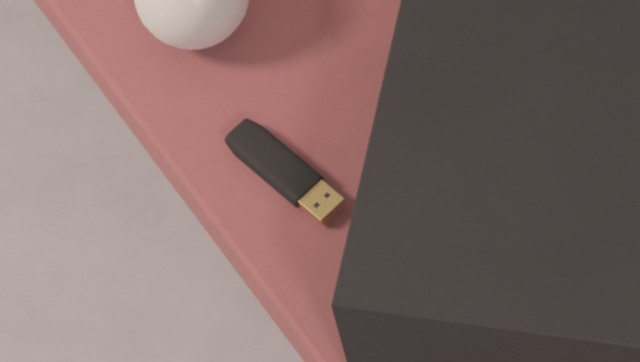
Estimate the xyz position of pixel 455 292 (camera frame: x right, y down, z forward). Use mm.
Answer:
(43, 36, 724)

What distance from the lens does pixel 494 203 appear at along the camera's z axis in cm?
73.8

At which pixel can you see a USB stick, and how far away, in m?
(284, 170), 0.814 m

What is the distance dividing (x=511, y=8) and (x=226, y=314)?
76.7cm

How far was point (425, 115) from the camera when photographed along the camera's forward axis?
2.484 ft

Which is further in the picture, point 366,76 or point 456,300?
point 366,76

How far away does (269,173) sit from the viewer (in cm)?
81.4

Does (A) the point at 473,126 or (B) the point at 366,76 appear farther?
(B) the point at 366,76

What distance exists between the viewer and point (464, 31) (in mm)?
771

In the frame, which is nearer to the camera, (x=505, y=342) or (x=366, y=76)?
(x=505, y=342)

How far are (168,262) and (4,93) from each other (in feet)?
0.620

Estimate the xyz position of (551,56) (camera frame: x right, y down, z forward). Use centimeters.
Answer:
(7.8, -4.2, 76.2)

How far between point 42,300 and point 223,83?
0.720 metres

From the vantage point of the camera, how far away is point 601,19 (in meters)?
0.767

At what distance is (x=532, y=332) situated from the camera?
715mm

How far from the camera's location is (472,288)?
0.724 meters

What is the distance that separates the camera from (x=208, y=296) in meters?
1.524

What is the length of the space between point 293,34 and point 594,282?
0.606 ft
